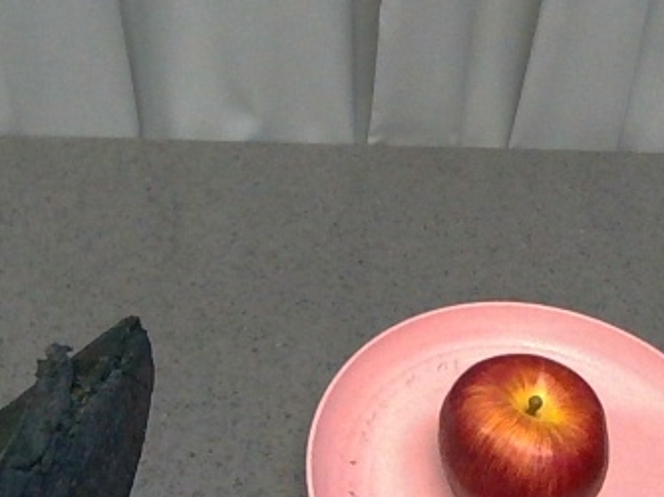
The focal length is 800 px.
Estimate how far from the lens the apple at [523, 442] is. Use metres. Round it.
0.35 m

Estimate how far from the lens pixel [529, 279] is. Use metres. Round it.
0.55 m

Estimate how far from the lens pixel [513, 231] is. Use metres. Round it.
0.60 m

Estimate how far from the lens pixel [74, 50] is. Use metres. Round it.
0.66 m

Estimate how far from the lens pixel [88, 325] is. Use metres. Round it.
0.51 m

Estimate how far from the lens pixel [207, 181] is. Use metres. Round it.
0.65 m

